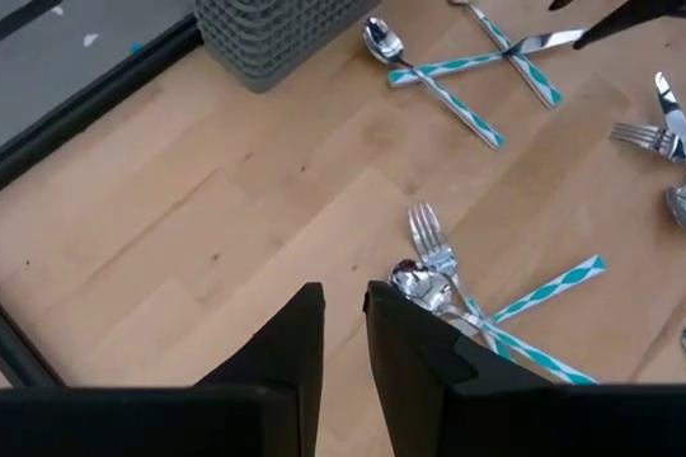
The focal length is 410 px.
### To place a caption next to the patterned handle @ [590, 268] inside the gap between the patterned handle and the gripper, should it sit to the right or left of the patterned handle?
left

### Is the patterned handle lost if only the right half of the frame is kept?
no

